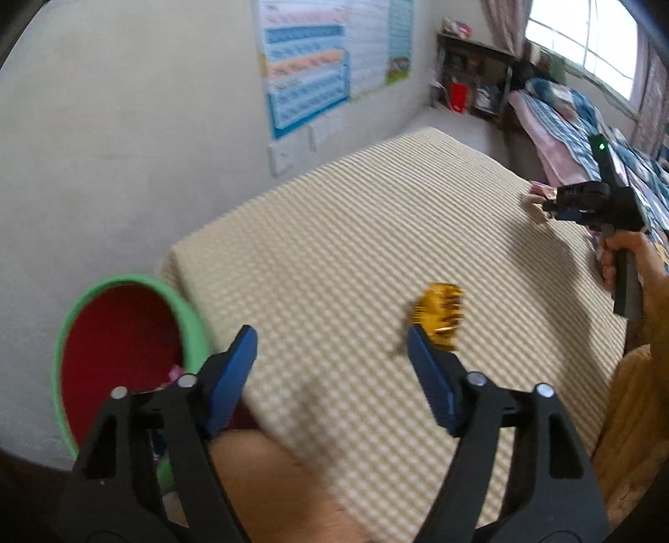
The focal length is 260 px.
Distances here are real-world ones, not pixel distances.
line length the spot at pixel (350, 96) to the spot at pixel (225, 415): 0.96 metres
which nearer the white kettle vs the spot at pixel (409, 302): not in frame
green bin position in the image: (126, 347)
